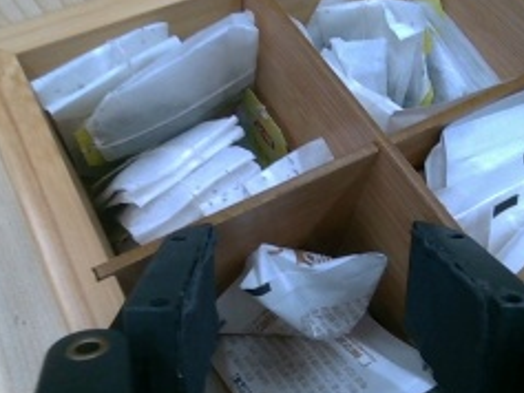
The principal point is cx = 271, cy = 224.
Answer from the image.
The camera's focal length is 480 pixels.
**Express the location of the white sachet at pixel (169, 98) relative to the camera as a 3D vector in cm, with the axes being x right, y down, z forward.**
(-2.9, -3.7, 13.8)

